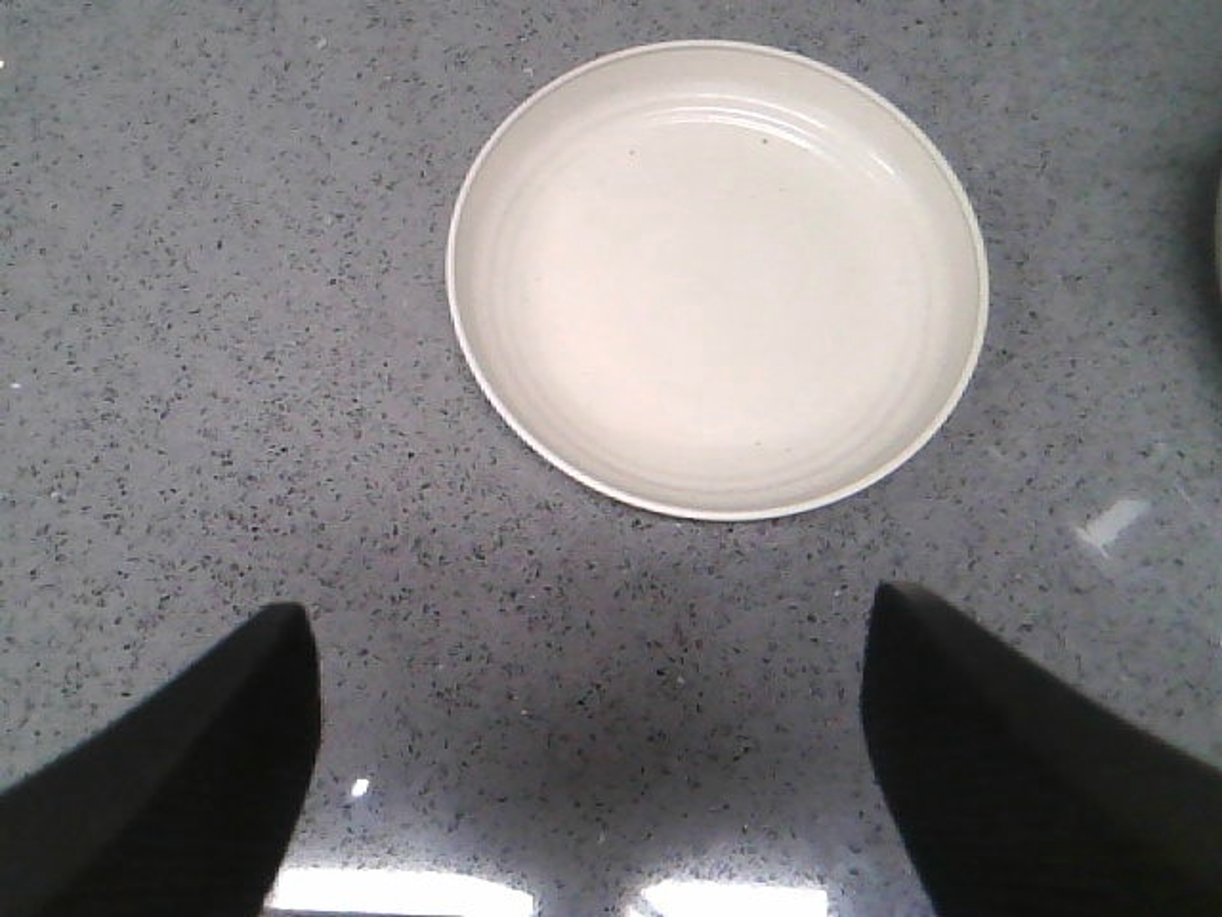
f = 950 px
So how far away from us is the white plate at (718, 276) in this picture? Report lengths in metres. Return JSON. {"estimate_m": 0.364}
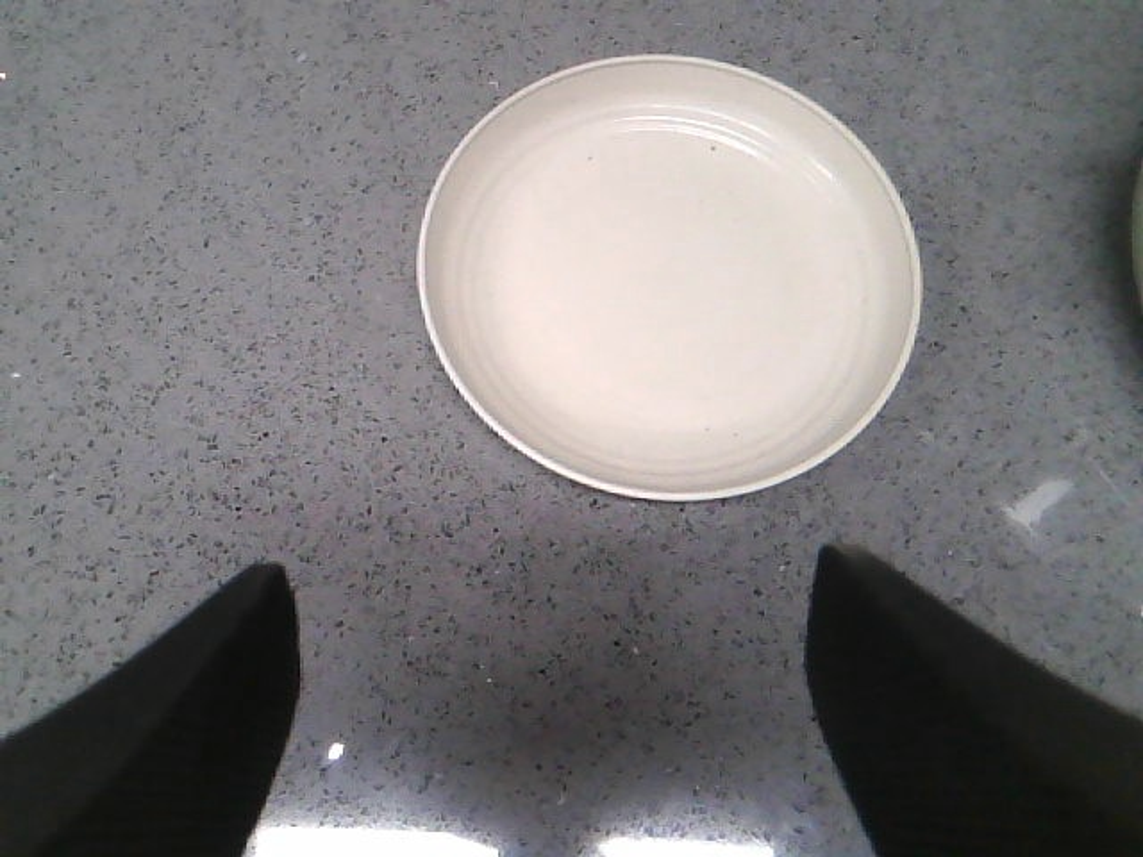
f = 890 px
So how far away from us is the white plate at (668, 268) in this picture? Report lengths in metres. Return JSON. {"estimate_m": 0.367}
